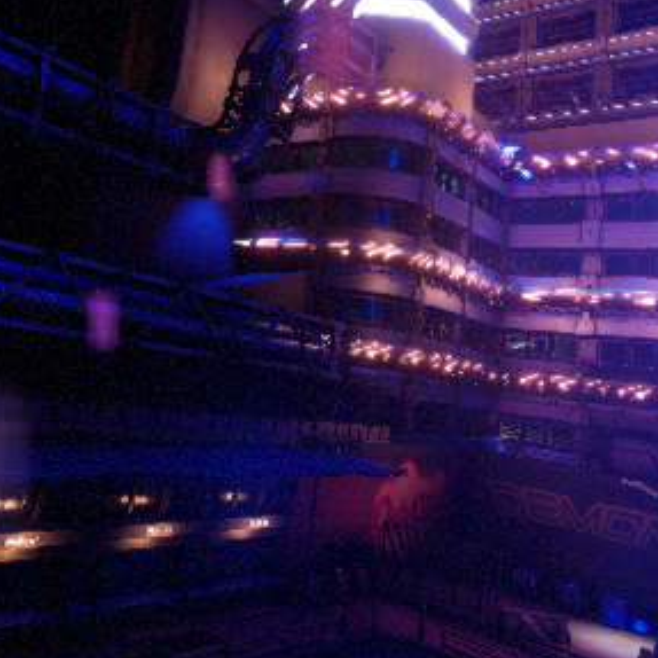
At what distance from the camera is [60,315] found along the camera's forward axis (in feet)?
60.7

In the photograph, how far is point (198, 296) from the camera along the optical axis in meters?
24.8

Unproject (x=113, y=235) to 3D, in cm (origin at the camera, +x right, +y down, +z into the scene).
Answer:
(-1004, -436, 3249)

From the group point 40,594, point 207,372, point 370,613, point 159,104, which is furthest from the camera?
point 370,613

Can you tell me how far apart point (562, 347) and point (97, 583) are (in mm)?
30349

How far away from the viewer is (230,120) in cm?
3103

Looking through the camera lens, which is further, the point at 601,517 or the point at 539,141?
the point at 539,141

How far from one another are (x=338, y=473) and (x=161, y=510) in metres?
5.81

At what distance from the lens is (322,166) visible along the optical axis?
121 feet

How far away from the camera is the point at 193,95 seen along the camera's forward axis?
36191mm

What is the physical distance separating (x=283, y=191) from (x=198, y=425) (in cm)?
1723

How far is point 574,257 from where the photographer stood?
44.7 meters

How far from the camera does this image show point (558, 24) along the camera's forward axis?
54.3 metres

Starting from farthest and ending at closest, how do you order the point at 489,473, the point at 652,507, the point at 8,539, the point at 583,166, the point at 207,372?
the point at 583,166
the point at 489,473
the point at 652,507
the point at 207,372
the point at 8,539

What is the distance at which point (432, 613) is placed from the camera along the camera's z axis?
3155cm

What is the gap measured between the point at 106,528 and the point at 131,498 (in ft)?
4.24

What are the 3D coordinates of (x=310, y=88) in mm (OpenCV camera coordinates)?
(-1147, -13173, 39352)

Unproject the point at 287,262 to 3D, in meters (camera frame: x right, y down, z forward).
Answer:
(-2.38, -3.57, 38.43)

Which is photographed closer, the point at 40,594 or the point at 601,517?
the point at 40,594

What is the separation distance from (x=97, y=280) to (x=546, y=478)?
26.2 metres

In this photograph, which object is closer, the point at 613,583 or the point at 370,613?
the point at 370,613

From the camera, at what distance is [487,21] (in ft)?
184

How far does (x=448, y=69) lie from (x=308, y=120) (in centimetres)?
828
